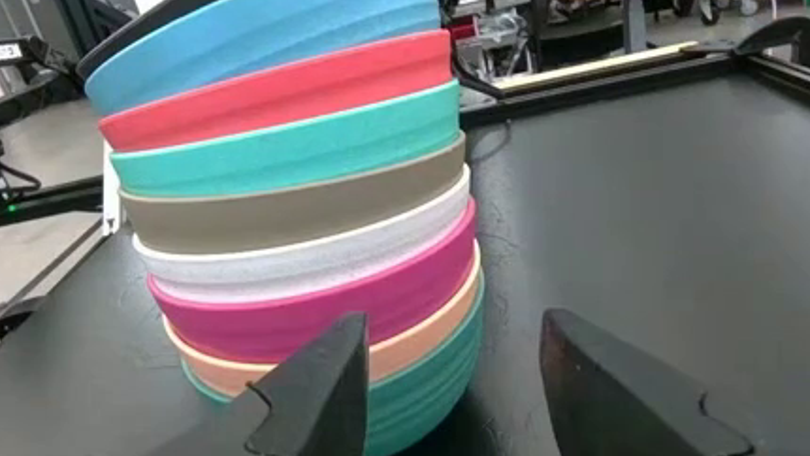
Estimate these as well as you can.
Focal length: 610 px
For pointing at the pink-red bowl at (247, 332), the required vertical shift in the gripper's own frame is down.
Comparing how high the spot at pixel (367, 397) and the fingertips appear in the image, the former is lower.
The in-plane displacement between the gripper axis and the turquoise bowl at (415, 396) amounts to 0 cm to the left and 9 cm down.
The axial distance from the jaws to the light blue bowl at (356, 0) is 11 cm.
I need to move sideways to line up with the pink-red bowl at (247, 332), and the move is 6 cm to the left.
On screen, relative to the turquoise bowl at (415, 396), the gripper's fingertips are higher.
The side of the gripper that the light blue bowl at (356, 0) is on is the left.
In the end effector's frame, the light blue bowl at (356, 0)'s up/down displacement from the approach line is 6 cm up.
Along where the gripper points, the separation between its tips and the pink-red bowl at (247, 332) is 9 cm.
